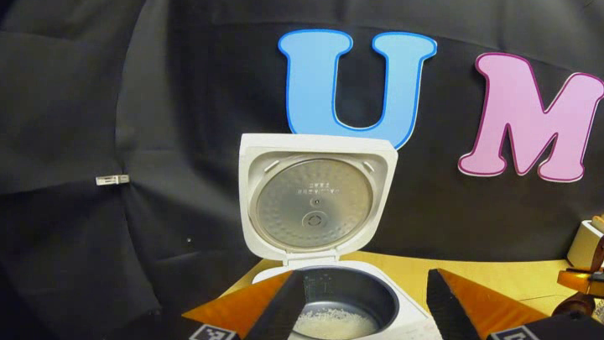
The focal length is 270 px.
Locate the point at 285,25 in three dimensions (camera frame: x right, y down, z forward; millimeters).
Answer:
(-56, -364, 528)

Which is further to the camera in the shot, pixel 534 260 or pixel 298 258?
pixel 534 260

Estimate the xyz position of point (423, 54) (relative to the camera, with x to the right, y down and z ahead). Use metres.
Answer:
(0.235, -0.269, 0.455)

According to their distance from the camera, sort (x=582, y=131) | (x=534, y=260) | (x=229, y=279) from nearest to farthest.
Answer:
(x=582, y=131)
(x=534, y=260)
(x=229, y=279)

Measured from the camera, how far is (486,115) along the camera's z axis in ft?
1.482

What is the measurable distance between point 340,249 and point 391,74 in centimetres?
41.0

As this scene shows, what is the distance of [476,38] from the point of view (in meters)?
0.403

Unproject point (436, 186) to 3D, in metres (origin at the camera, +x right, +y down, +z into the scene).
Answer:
(0.305, 0.048, 0.557)

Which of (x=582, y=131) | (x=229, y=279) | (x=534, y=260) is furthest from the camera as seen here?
(x=229, y=279)

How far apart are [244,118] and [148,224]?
1.483 feet

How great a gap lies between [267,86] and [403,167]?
375mm

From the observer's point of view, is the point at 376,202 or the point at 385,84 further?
the point at 385,84

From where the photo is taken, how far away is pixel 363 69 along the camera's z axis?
1.675ft

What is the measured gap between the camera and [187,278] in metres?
0.761

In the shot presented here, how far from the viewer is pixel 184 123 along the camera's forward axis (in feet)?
2.271

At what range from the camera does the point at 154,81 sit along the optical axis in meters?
0.642

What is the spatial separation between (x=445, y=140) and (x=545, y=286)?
23.32 inches

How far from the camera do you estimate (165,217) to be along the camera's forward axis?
71.7cm

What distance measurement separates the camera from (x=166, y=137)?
2.285ft

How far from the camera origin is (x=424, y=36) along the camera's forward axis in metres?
0.440

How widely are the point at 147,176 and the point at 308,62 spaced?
21.75 inches

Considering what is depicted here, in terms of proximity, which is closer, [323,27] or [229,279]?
[323,27]

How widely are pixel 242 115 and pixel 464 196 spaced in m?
0.578
